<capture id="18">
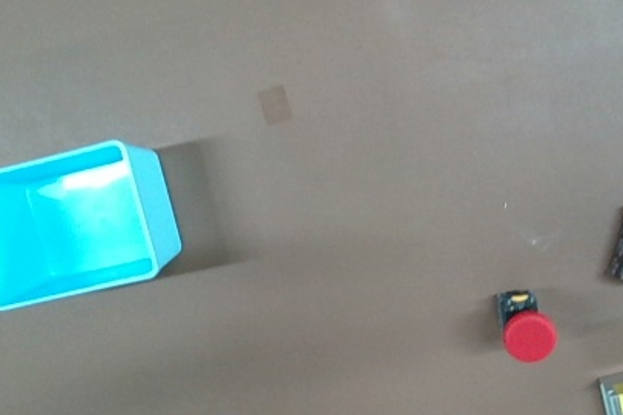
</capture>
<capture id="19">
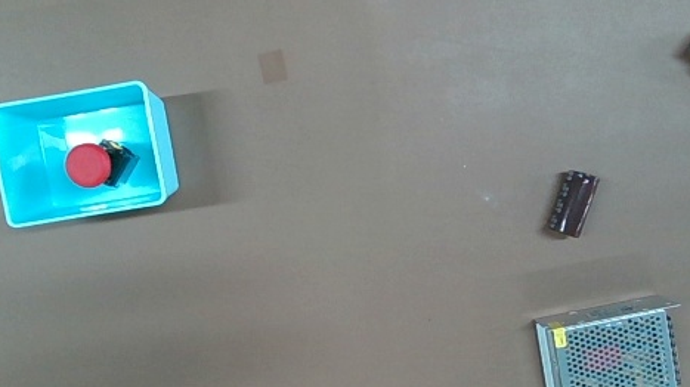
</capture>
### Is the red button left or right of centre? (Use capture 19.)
left

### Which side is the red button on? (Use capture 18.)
right

